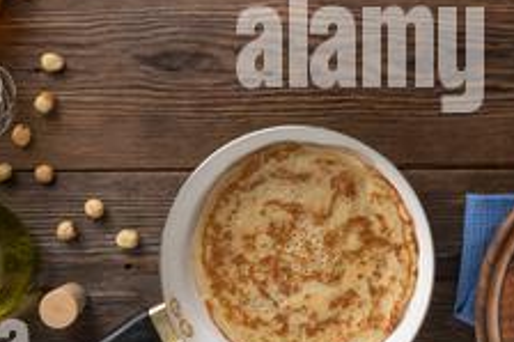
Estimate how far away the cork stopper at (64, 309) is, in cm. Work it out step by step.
Edges: (38, 305), (85, 305)
Real span ≈ 4.9 cm
Apparent span = 85 - 38 = 47 px
Focal length ≈ 1090 px
Depth = focal length × real span / apparent span = 1090 × 4.9 / 47 = 113.6 cm
